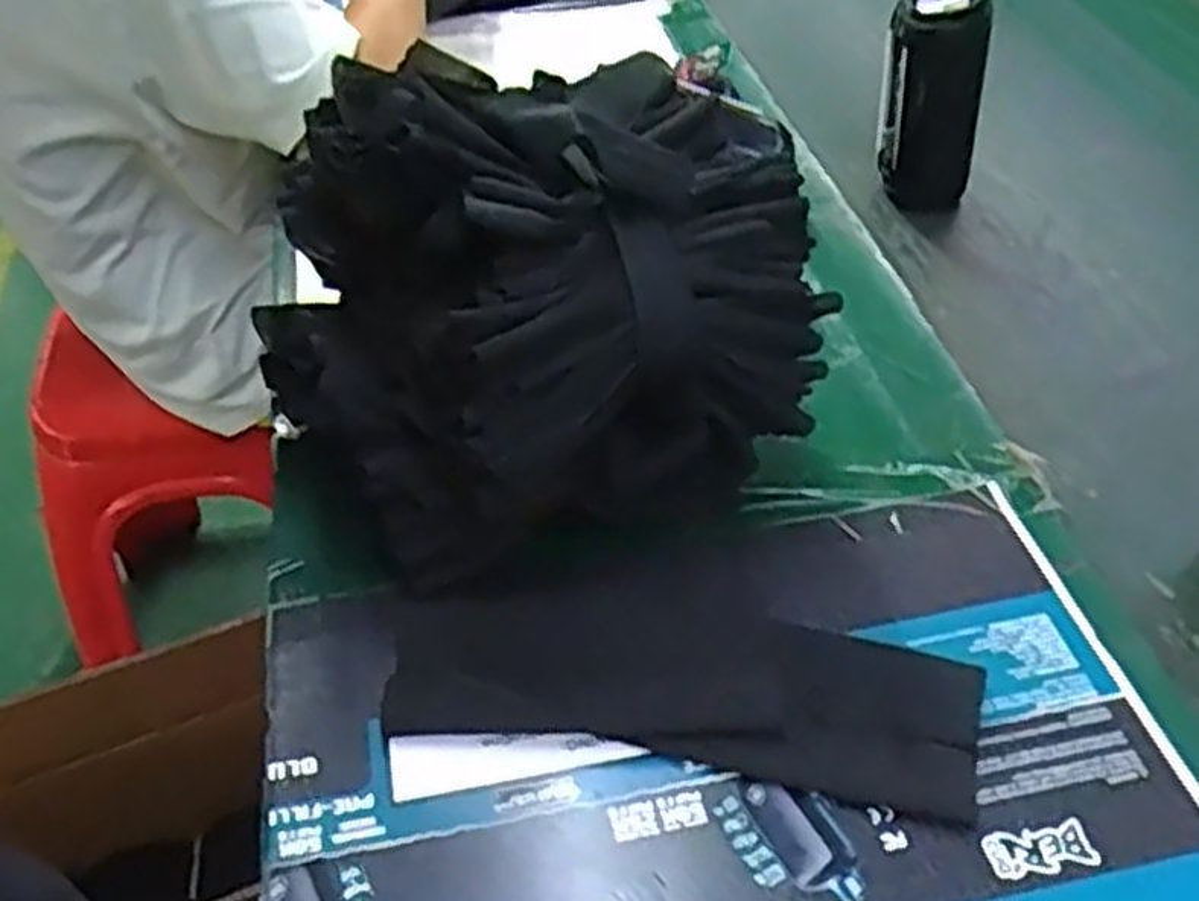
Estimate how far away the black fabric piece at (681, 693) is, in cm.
51.2
